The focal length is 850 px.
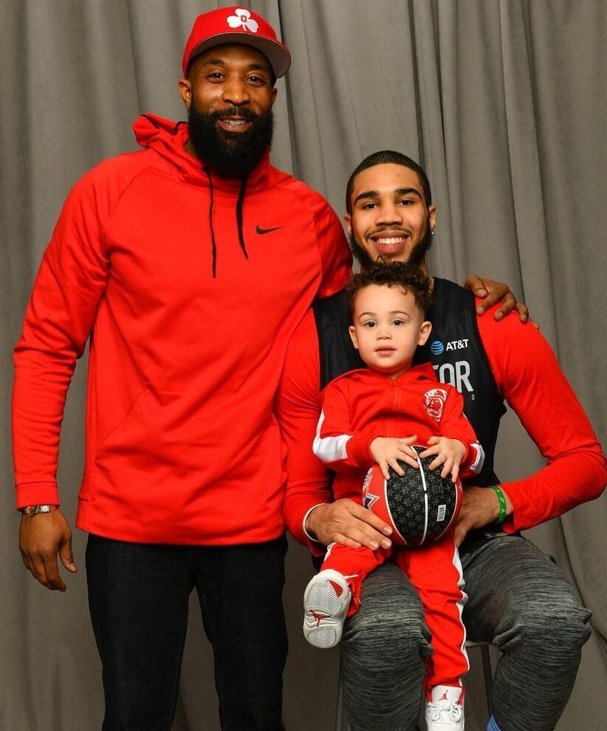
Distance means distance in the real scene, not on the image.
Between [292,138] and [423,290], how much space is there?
1199mm

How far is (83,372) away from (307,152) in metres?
1.00

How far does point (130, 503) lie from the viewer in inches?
67.2

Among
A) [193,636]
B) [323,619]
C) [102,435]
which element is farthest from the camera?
[193,636]

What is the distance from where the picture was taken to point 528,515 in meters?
1.73

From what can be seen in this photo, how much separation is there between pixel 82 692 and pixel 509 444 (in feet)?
5.24

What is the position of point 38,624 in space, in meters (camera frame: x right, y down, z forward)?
(-0.83, 0.81, 2.67)

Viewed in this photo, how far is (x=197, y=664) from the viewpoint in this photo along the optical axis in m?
2.65

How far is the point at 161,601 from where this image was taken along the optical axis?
1752 mm

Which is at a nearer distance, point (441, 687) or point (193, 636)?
point (441, 687)

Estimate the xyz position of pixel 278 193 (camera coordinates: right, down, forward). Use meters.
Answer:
(-0.06, -0.40, 1.97)

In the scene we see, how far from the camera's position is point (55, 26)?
265 cm

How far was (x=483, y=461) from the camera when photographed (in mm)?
1709

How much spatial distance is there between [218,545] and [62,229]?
74 cm

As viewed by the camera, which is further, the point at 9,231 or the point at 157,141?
the point at 9,231

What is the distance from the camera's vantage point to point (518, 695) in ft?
4.81

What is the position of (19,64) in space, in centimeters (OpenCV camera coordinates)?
(-88, -94, 265)

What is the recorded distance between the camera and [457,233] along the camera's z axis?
288 centimetres

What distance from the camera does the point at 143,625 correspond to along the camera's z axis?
1.73 m

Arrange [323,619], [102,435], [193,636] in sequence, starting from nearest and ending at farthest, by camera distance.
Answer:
[323,619]
[102,435]
[193,636]

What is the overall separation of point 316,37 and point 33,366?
62.6 inches

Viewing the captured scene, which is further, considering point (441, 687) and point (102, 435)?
point (102, 435)

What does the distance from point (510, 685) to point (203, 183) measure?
119 cm
